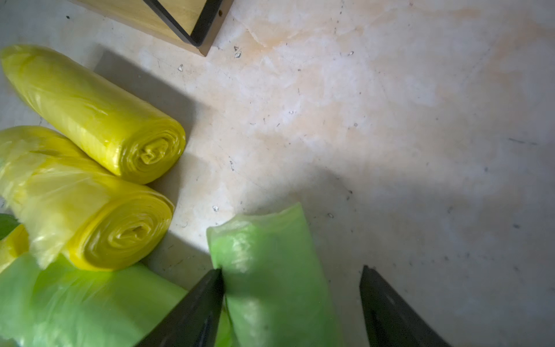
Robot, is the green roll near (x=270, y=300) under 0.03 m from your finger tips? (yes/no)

yes

